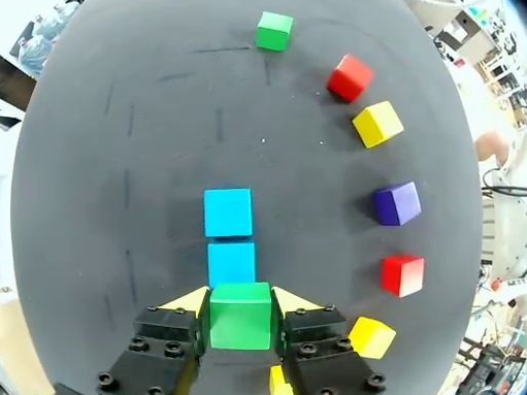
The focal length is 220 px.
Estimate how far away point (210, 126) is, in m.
0.173
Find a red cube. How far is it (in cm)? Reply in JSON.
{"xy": [350, 78], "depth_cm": 14.5}
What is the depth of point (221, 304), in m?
0.093
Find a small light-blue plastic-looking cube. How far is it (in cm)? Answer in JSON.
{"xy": [228, 214], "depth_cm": 13.8}
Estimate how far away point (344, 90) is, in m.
0.161
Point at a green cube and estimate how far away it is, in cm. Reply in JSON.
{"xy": [274, 27], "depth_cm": 14.9}
